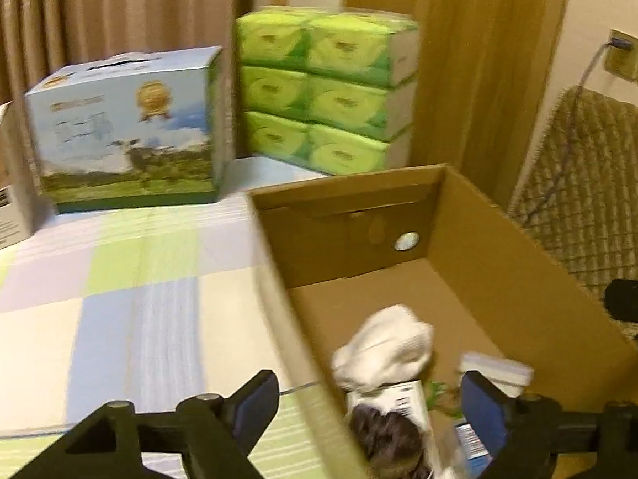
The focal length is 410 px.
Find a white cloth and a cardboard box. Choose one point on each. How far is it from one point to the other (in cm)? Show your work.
White cloth: pixel (389, 349), depth ≈ 31.6 cm
Cardboard box: pixel (126, 129), depth ≈ 44.3 cm
Difference in the image plane ≈ 41.4 cm
Depth difference = 44.3 − 31.6 = 12.7 cm
Total distance = √(difference in the image plane² + depth difference²) = √(41.4² + 12.7²) = 43.3 cm
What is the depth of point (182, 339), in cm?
37.4
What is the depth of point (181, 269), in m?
0.447
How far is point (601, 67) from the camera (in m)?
0.662
